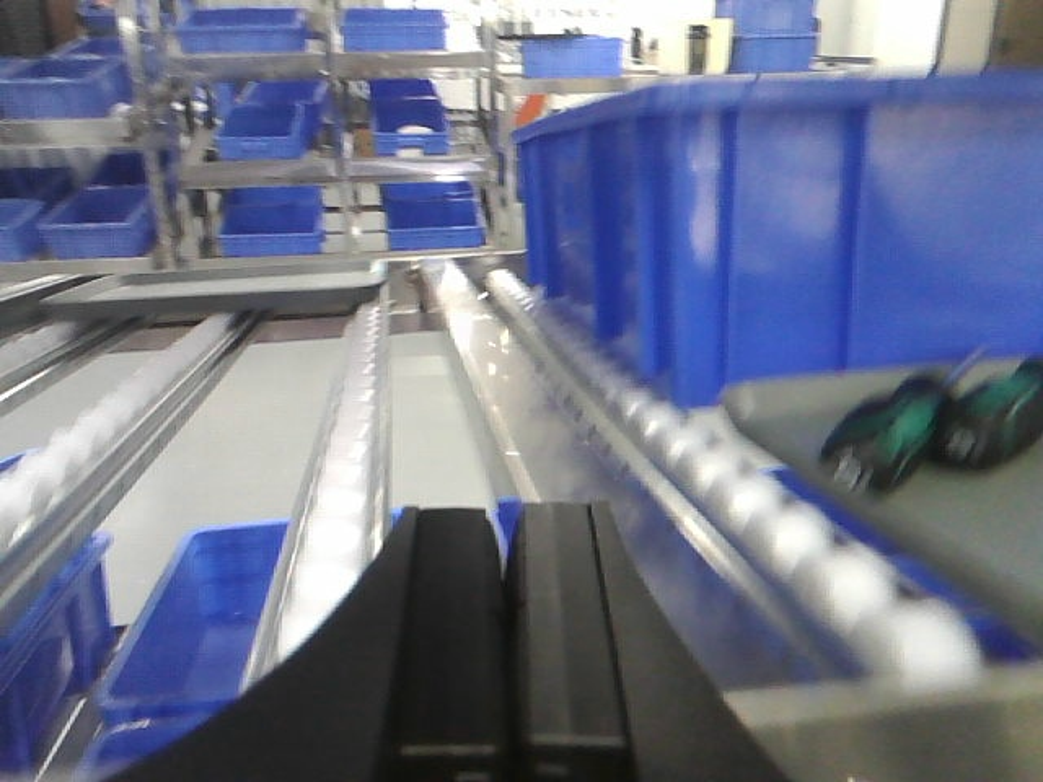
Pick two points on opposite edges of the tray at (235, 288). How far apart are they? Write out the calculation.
Actual span ~ 34.8 cm
Endpoints: (64, 292), (380, 285)
Apparent span = sqrt((380 - 64)**2 + (292 - 285)**2) = 316 px
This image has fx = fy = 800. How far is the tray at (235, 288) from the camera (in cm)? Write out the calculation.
Distance from the camera = focal length * actual span / apparent span = 800 * 34.8 / 316 = 88.1 cm
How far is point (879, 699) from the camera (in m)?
0.184
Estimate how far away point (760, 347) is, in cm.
42.0
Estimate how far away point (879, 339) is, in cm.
42.9
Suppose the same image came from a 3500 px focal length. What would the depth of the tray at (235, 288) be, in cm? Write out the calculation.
Distance from the camera = focal length * actual span / apparent span = 3500 * 34.8 / 316 = 385.4 cm
